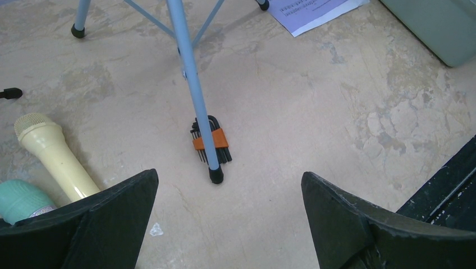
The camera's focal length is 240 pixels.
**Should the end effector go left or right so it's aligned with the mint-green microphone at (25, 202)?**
Left.

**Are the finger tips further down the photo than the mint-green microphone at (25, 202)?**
No.

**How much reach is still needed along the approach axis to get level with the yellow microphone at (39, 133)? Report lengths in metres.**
0.134 metres.

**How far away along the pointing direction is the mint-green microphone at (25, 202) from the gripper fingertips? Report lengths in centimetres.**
5.2 centimetres.

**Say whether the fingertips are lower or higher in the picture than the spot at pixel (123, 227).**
Higher.

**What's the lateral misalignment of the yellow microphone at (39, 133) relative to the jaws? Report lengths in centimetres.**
26.1 centimetres to the left.

